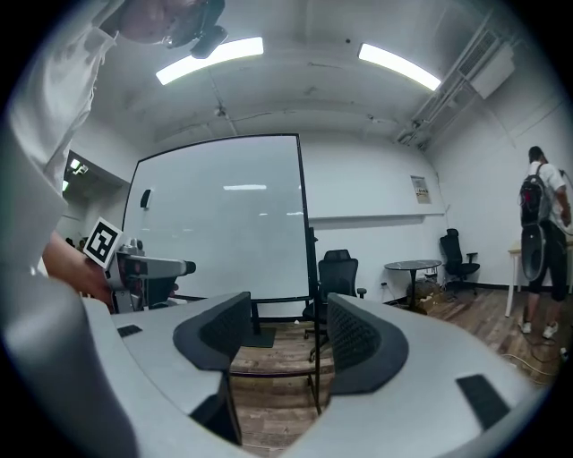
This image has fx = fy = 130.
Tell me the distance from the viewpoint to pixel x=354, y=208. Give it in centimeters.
193.7 centimeters.
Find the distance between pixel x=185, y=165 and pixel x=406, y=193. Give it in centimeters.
310.7 centimeters.
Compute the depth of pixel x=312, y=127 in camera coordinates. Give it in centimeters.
214.8 centimeters.
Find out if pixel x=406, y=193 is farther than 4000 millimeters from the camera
No.
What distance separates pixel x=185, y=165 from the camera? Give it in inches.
26.8 inches.
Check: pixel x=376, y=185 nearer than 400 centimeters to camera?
Yes.
